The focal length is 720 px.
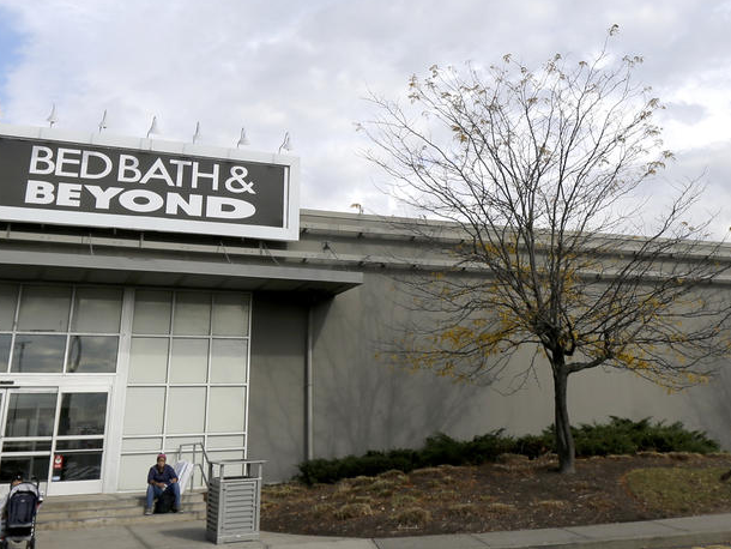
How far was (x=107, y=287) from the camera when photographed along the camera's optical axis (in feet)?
56.2

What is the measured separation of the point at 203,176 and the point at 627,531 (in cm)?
1221

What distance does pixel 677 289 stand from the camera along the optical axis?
19.5m

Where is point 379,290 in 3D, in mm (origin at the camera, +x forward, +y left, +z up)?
(18983, -330, -403)

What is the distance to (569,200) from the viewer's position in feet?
49.7

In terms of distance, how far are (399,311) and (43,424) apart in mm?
8962

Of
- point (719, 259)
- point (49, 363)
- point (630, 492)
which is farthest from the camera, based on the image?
point (719, 259)

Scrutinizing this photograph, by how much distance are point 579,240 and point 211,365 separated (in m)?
9.21

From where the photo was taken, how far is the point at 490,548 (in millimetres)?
10101

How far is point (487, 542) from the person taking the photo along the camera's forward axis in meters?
10.5

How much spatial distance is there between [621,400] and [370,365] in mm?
7045

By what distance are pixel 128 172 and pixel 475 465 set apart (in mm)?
10728

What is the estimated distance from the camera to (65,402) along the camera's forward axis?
16.3 metres

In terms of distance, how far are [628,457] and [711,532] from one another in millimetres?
5958

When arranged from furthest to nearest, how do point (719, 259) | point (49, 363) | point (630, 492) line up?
point (719, 259)
point (49, 363)
point (630, 492)

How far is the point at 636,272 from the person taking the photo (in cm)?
1974

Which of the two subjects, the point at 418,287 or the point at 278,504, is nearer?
the point at 278,504

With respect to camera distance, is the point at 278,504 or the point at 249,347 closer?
the point at 278,504

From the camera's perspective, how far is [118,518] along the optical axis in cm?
1405

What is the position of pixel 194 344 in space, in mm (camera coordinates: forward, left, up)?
(17562, 4192, -1705)

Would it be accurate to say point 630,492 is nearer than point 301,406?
Yes

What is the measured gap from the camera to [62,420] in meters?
16.1

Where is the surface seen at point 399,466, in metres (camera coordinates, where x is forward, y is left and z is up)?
(16.77, -0.73, -4.32)
